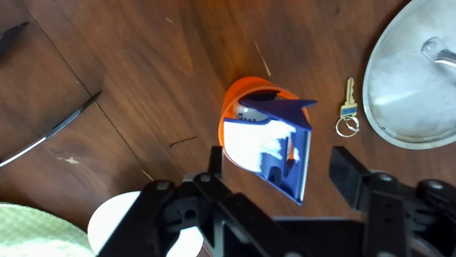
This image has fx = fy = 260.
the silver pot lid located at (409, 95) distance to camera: 30.0cm
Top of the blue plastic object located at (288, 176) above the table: 13.7cm
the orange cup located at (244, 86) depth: 22.5cm
